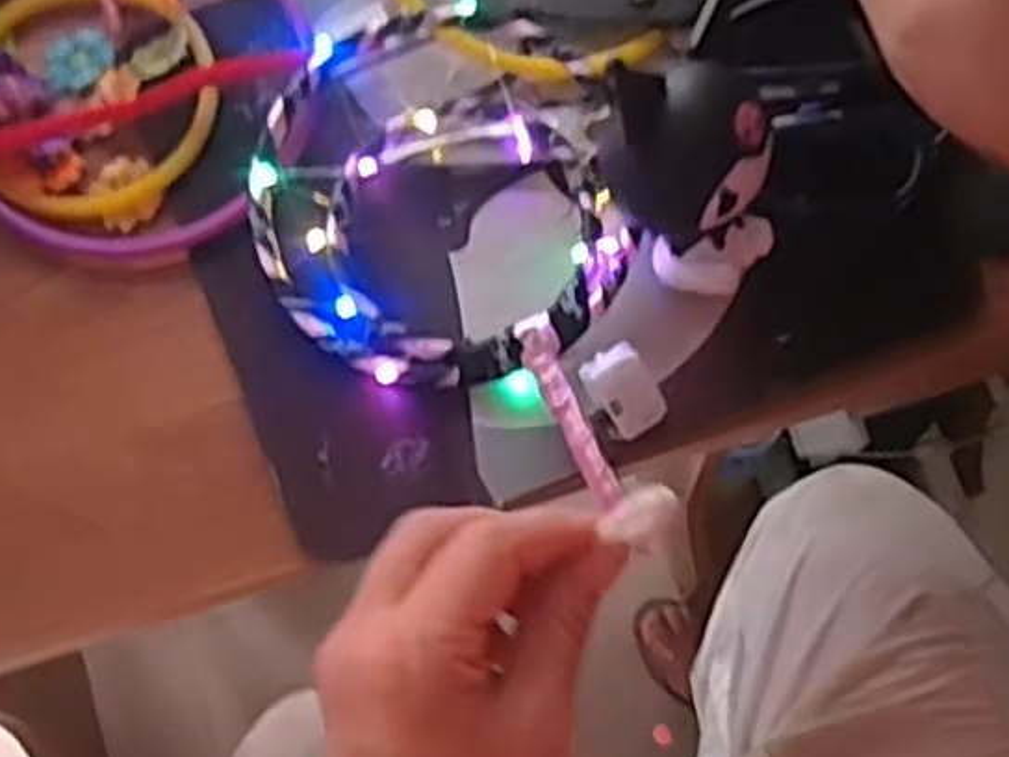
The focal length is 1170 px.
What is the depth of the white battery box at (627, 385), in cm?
37.4
